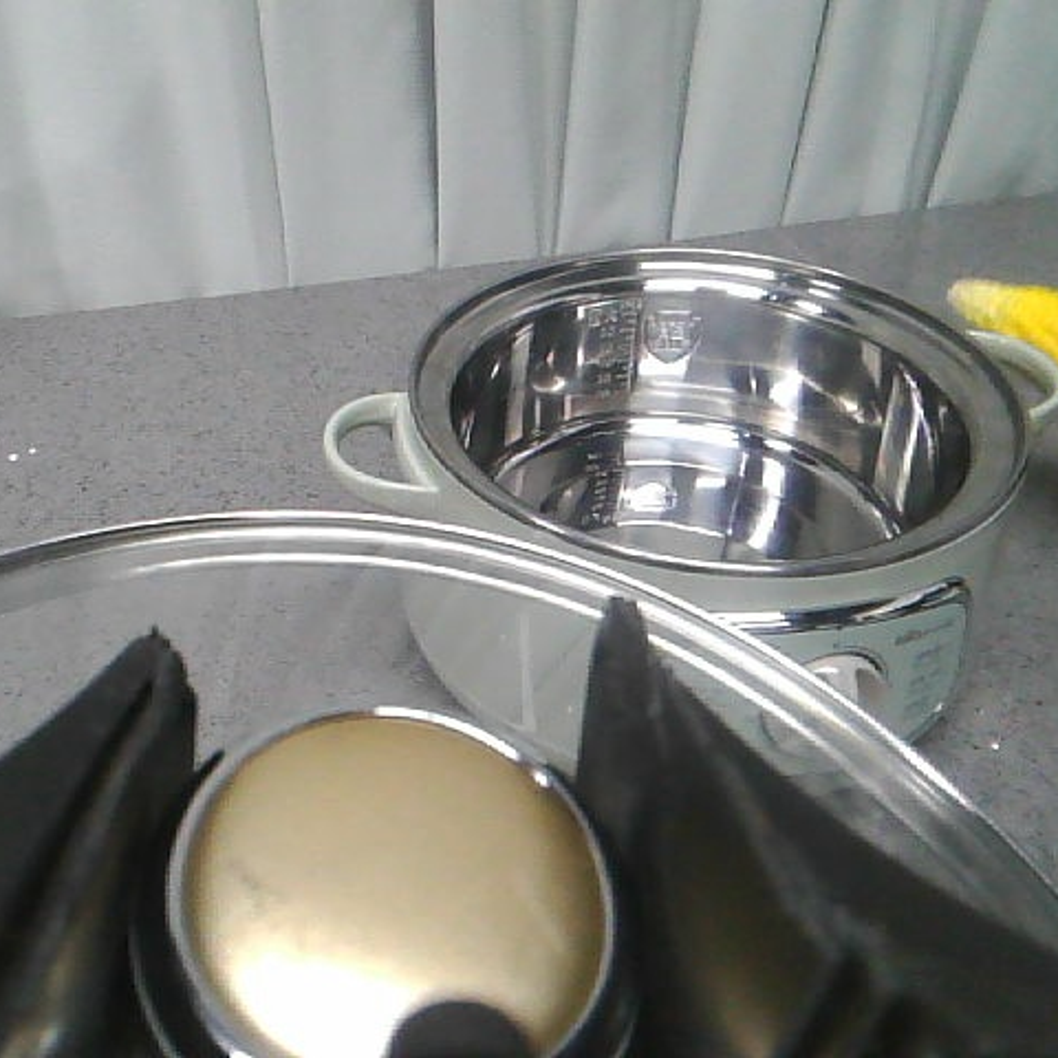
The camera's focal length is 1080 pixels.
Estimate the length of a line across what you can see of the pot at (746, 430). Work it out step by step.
True size ~ 23.1 cm
Edges: (450, 314), (992, 553)
Size in the image = sqrt((992 - 450)**2 + (553 - 314)**2) = 592 px
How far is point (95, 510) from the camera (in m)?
0.60
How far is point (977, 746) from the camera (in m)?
0.45
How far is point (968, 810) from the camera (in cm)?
16.0
